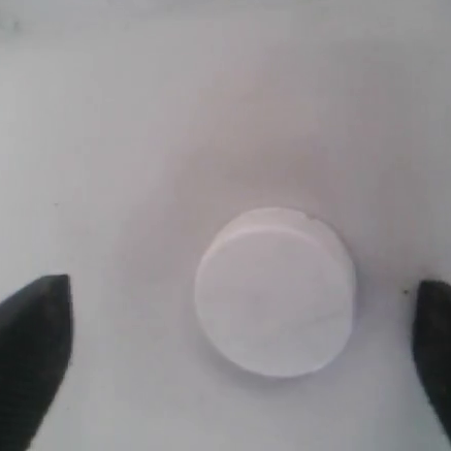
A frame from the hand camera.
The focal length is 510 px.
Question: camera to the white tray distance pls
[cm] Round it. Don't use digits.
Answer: Twelve centimetres

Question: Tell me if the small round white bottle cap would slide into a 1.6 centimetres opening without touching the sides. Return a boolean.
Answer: False

